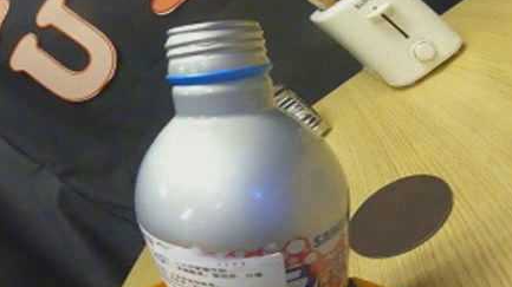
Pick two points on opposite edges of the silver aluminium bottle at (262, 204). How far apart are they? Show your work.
Physical size ≈ 6.0 cm
Edges: (135, 204), (349, 204)
Apparent size = 349 - 135 = 214 px
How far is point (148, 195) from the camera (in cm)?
10.1
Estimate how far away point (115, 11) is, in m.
0.834
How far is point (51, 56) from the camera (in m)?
0.928
